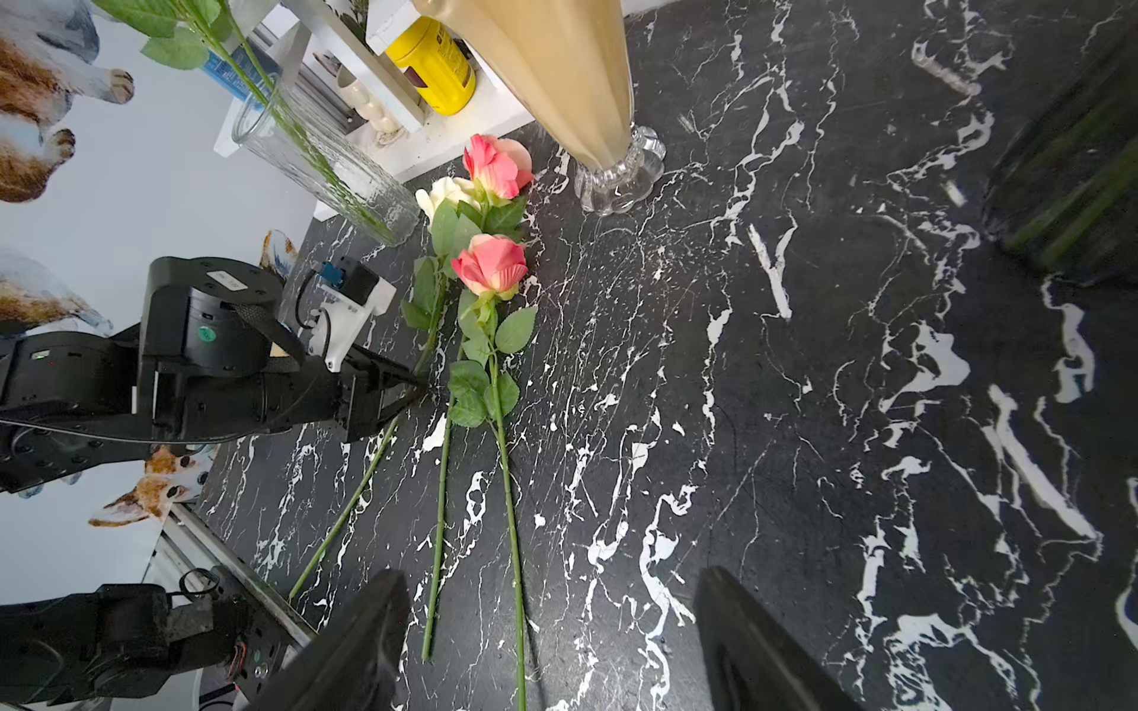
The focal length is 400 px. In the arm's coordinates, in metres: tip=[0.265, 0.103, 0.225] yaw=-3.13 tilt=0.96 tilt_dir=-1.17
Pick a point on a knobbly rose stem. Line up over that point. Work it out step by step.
Knobbly rose stem: at (499, 425)
Going straight down, the gripper lands at: (706, 559)
Error right in the image ≈ -0.170 m
Error up in the image ≈ 0.102 m
Image right, in the arm's axes = (cos(yaw), sin(yaw)) = (cos(-3.13), sin(-3.13)) = (-1.000, -0.012)
Image up, in the arm's axes = (-sin(yaw), cos(yaw)) = (0.012, -1.000)
Move = error right * image right + error up * image up = -0.170 * (-1.000, -0.012) + 0.102 * (0.012, -1.000) = (0.171, -0.100) m
Goal = tip + move = (0.265, 0.103) + (0.171, -0.100) = (0.436, 0.003) m
Length of the move = sqrt(0.171^2 + (-0.100)^2) = 0.198 m
Lined up before moving (within 0.02 m)? 0.198 >= 0.02, so no
